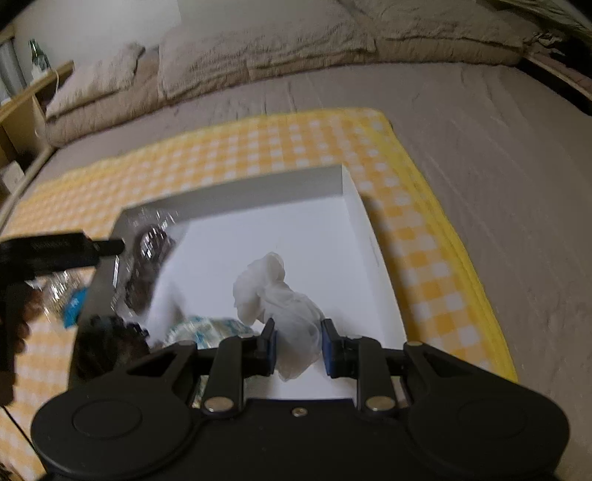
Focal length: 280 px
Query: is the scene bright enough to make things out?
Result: yes, it's well lit
Query: Distance, the point at (274,292) to the spot at (111,279)? Reply in plain English.
Result: Estimated: 0.272 m.
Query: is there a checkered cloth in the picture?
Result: yes, there is
Query: What's the range from the camera to the spot at (165,90)? Reply in plain English.
Result: 0.646 m from the camera.
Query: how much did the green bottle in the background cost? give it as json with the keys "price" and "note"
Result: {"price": null, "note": "can't tell the price from a photo"}
Query: Order the point at (274,292) and the spot at (111,279) by distance to the camera: which is closest? Reply in plain English.
Result: That would be the point at (274,292).
